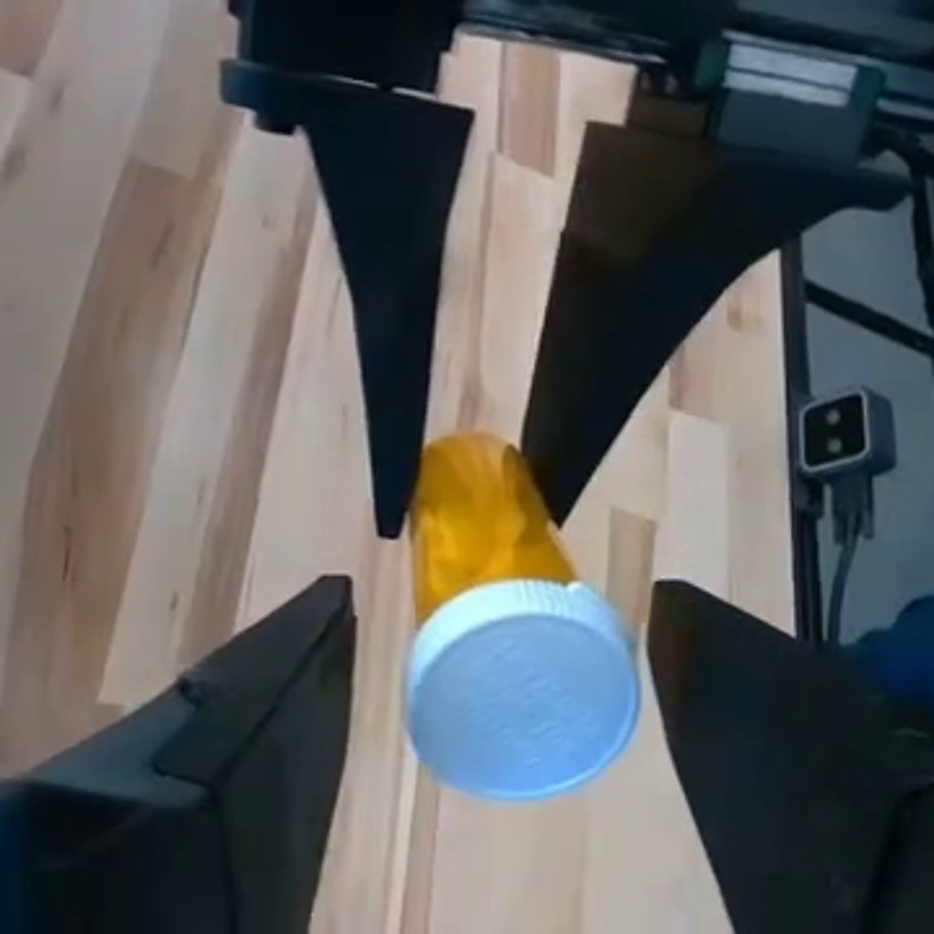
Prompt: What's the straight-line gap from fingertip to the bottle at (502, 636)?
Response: 1.2 centimeters

